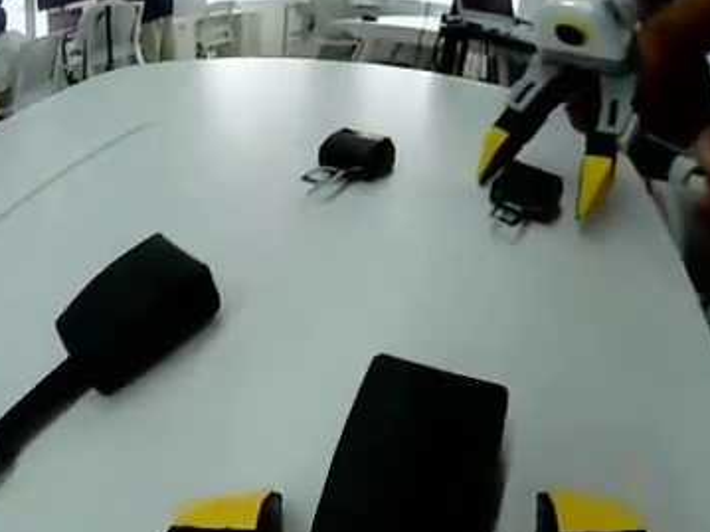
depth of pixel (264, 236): 25 centimeters
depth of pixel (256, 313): 20 centimeters
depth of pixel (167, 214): 27 centimeters
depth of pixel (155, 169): 33 centimeters
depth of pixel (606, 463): 13 centimeters
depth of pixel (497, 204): 29 centimeters
